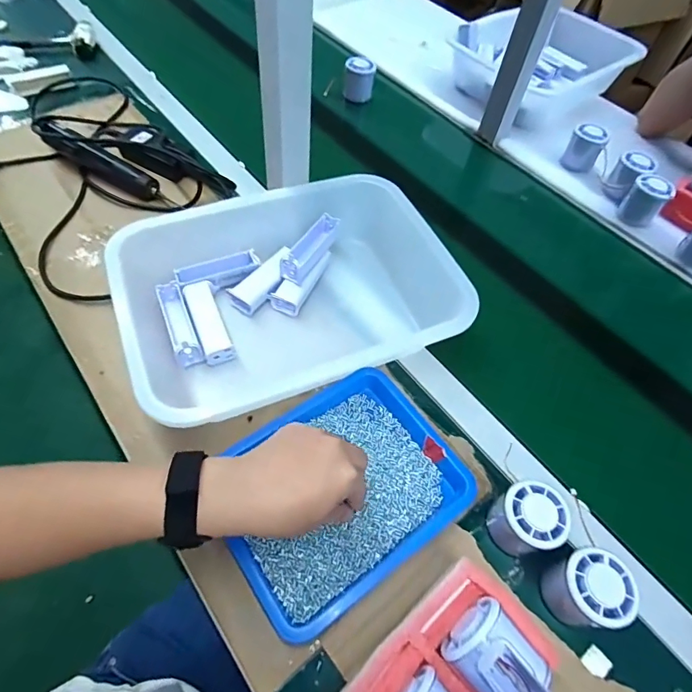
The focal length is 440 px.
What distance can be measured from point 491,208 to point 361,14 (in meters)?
0.615

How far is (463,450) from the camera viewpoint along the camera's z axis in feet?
1.551

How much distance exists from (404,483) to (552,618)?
16.9cm

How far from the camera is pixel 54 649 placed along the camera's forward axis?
936 mm

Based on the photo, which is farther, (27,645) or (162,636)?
(27,645)

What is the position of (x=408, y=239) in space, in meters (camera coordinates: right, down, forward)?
(0.076, -0.130, 0.541)

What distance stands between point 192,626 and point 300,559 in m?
0.213

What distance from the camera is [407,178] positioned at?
2.693ft

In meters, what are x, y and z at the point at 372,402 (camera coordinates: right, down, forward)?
(0.030, 0.062, 0.488)

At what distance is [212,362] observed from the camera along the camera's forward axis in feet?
1.641

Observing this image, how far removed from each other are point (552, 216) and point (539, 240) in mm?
57

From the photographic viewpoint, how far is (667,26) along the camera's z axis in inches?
58.62

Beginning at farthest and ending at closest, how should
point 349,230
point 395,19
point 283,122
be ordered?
1. point 395,19
2. point 349,230
3. point 283,122

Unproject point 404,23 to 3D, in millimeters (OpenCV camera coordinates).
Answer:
(150, -828, 1143)

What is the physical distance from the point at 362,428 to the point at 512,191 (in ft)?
2.259

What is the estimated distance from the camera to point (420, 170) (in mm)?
1064

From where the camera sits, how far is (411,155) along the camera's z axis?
41.52 inches

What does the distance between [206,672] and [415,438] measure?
1.094 ft

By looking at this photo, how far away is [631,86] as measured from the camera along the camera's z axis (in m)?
1.679

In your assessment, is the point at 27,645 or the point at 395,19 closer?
the point at 27,645

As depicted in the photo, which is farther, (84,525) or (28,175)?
(28,175)

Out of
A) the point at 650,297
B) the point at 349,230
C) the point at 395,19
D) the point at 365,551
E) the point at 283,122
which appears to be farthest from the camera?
the point at 395,19

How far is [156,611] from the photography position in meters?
0.515
